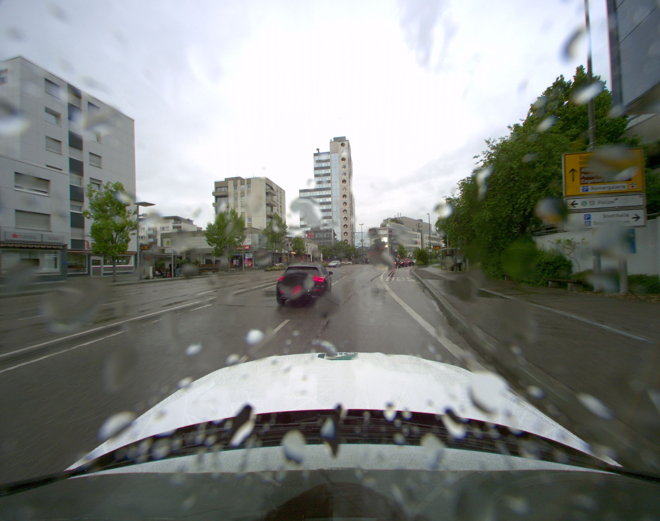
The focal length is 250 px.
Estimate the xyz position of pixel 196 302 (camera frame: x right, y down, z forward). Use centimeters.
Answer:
(-501, 154, 893)

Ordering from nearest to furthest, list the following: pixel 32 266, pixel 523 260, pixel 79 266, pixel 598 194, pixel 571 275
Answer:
1. pixel 598 194
2. pixel 571 275
3. pixel 523 260
4. pixel 32 266
5. pixel 79 266

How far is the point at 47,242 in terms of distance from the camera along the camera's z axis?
19.5 m

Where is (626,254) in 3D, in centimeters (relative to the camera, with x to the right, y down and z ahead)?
(1042, -18, 882)

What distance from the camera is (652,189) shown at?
1464 centimetres

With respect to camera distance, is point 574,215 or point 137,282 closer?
point 574,215

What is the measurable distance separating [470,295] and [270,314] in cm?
768

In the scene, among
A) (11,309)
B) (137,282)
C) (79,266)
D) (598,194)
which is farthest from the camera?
(79,266)

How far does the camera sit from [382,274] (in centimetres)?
2577

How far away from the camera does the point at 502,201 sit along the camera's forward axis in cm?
1576

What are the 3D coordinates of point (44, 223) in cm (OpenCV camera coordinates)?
(-2305, -280, 1964)

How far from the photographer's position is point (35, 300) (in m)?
9.78

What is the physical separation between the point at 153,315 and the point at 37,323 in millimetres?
2383

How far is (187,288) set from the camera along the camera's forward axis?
44.8 ft

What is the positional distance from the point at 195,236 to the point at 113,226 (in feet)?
109

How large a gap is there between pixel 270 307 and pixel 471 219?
1660cm

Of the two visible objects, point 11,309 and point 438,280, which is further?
point 438,280

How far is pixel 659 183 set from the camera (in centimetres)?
1512

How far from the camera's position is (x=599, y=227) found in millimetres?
8923

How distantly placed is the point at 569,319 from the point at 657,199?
1610cm

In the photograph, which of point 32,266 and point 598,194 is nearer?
point 598,194

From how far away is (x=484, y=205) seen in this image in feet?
56.5

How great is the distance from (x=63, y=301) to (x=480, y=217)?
21718mm
